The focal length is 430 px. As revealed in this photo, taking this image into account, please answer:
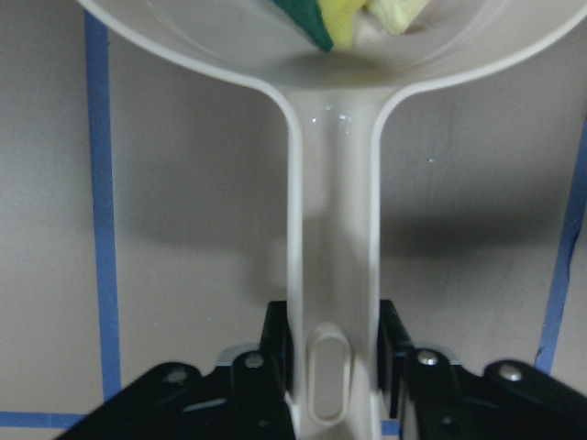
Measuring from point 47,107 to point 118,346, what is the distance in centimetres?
12.3

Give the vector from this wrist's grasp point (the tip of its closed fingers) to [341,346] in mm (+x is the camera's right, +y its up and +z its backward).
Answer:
(3, -7, 5)

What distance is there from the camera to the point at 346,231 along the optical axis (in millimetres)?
152

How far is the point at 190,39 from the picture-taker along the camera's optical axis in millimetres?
185

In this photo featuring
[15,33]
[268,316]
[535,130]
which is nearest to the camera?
[268,316]

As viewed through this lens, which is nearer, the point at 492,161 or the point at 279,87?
the point at 279,87

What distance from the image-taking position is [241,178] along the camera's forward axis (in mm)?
209

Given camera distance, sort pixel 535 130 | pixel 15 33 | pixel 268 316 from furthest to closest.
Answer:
1. pixel 535 130
2. pixel 15 33
3. pixel 268 316

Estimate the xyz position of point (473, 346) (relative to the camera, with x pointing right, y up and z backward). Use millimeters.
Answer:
(94, -70, -234)

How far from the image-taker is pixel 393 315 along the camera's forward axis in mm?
141

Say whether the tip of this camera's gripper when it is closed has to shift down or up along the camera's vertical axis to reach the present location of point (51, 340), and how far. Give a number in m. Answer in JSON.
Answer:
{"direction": "down", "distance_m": 0.025}

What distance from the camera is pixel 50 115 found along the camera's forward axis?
19.8cm

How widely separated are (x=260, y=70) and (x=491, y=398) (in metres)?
0.152

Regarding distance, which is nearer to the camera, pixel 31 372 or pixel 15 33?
pixel 15 33

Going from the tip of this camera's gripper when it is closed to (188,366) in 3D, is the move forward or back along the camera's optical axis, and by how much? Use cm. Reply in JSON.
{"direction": "back", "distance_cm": 5.2}

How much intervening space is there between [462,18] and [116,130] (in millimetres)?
166

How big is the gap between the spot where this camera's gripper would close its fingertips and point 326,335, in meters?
0.007

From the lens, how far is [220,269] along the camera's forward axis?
0.715 feet

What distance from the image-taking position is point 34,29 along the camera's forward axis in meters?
0.190

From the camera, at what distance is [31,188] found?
0.672ft

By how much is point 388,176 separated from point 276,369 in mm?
130

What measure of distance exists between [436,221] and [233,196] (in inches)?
4.04

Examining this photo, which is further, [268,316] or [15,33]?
[15,33]

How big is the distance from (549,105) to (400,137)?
0.245 ft

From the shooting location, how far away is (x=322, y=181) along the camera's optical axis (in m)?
0.155

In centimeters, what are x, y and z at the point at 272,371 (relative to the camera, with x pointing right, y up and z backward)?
(-0.7, -3.8, -10.5)

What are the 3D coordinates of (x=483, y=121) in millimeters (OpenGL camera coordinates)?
(89, 47, -208)
